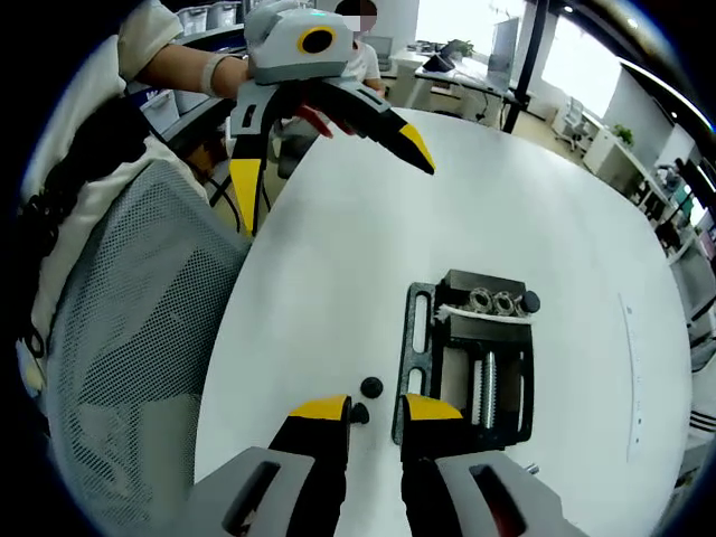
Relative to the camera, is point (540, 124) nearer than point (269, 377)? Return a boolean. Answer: False
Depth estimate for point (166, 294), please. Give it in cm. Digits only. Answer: 18.5
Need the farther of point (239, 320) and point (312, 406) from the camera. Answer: point (239, 320)
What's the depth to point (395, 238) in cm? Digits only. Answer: 26.4
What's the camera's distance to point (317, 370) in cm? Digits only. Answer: 19.3
